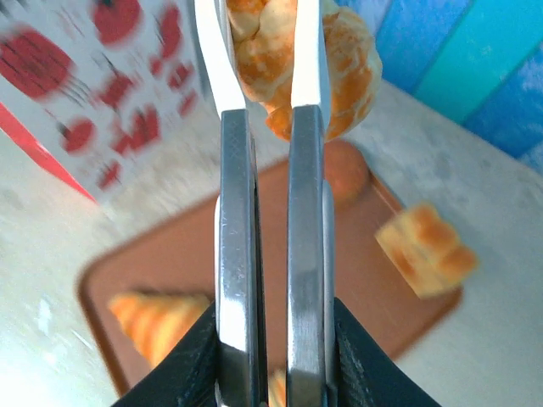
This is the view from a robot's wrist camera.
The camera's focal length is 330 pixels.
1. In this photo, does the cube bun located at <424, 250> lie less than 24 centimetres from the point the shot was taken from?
no
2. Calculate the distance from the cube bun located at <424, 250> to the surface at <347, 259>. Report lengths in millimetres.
about 91 millimetres
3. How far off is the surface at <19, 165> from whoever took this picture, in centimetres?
about 42.2 centimetres
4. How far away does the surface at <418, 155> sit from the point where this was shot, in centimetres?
about 48.0 centimetres
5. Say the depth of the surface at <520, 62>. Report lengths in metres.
about 0.419 metres
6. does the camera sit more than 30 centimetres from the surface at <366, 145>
yes
